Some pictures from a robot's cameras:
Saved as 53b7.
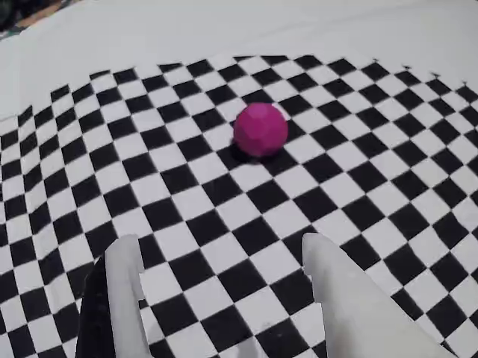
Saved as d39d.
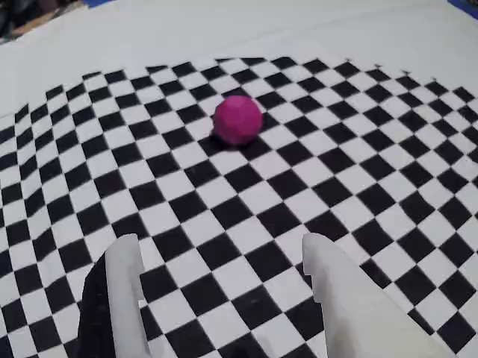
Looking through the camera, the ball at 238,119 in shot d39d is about 26.3 cm away.
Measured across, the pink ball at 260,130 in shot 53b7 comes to 3.4 cm.
